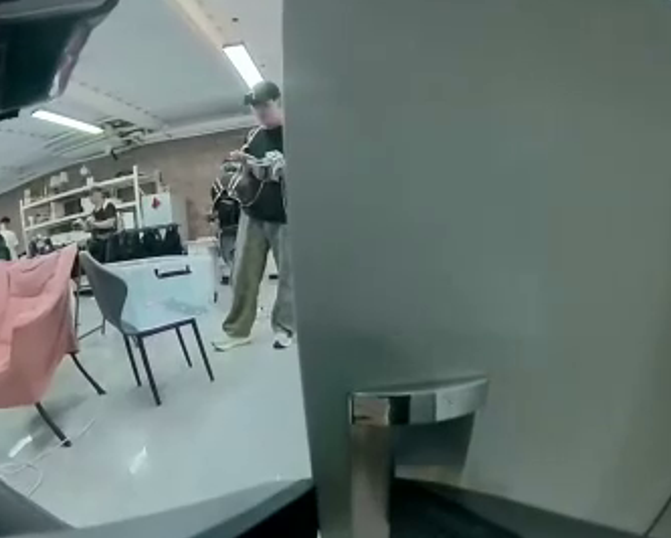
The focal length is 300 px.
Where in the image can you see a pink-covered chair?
(13, 322)

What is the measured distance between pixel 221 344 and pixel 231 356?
0.739 feet

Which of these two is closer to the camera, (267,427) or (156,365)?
(267,427)

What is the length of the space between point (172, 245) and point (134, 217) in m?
2.85

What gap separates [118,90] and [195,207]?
6.671 ft

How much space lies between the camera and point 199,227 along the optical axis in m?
4.82

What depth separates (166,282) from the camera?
4.265ft

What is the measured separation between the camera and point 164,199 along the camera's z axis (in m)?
4.39

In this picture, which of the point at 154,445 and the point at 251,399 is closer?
the point at 154,445

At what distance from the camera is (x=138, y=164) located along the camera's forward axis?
4632 millimetres

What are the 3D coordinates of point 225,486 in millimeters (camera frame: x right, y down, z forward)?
(-398, 733, 856)

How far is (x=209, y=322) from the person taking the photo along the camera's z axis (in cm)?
265.2

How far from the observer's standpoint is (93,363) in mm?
1869

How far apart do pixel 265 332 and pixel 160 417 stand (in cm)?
120.2

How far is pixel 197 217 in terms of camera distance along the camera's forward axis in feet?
15.73

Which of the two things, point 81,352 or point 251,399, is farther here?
point 81,352

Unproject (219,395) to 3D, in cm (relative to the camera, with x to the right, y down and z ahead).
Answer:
(-62.4, 64.6, 146.2)

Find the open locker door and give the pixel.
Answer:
[516,185]

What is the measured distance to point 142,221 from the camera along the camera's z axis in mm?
4402
